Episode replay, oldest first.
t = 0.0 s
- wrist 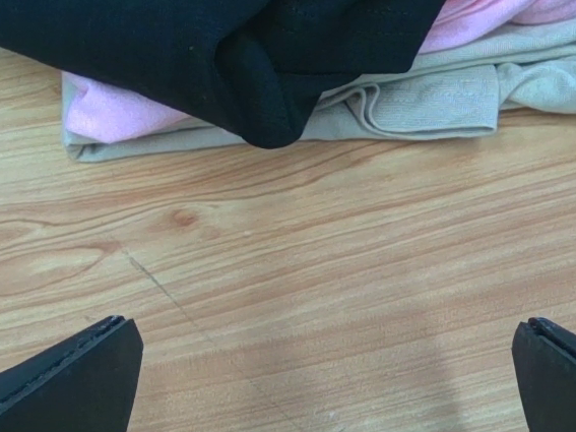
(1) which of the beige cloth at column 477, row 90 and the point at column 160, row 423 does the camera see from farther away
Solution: the beige cloth at column 477, row 90
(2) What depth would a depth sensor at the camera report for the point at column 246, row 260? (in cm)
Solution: 23.5 cm
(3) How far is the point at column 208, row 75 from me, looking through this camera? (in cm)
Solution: 18.6 cm
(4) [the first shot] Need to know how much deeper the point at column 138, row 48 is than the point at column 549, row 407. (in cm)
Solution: 7.4 cm
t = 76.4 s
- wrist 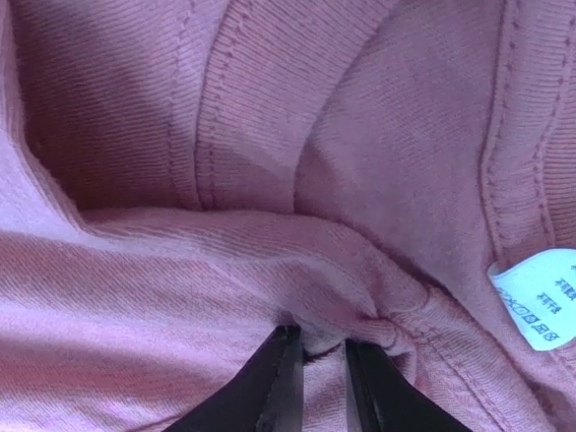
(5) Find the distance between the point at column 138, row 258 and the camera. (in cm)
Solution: 13.1 cm
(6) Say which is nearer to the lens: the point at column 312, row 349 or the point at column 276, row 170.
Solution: the point at column 276, row 170
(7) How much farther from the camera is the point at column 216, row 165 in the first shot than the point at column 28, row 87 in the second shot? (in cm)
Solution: 14.3 cm
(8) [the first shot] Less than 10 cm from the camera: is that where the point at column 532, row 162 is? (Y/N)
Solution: N
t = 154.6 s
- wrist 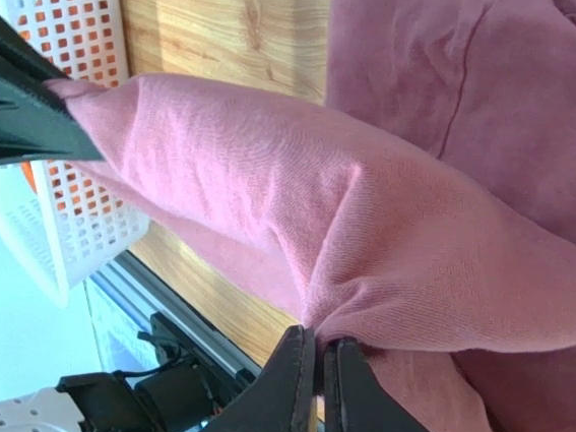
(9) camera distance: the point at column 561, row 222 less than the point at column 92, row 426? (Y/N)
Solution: Y
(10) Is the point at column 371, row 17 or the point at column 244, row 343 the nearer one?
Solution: the point at column 371, row 17
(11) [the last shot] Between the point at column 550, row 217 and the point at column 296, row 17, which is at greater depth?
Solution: the point at column 296, row 17
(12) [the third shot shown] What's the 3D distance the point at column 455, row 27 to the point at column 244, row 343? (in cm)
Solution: 36.4 cm
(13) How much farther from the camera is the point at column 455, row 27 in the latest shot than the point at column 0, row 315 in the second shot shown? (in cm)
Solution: 13.3 cm
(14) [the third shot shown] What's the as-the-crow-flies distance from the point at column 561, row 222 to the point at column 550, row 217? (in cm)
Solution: 0.5 cm
